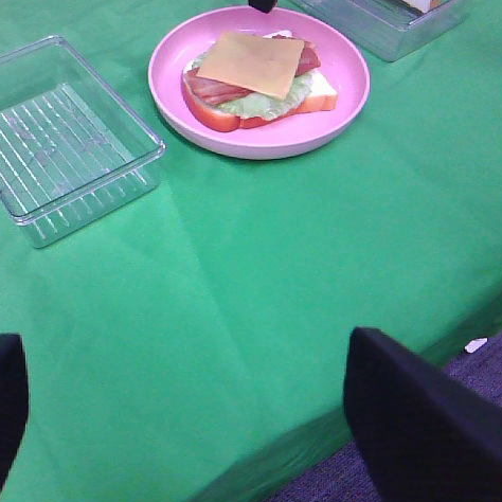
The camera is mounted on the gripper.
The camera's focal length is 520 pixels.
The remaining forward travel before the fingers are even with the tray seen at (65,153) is 14.9 inches.
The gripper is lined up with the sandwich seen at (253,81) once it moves 2.8 inches to the right and 1.1 inches up.
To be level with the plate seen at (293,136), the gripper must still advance 15.1 inches.
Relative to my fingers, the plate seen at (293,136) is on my right.
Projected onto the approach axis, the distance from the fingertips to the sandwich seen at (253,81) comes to 16.1 inches.
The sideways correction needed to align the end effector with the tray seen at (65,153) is 4.1 inches to the left.
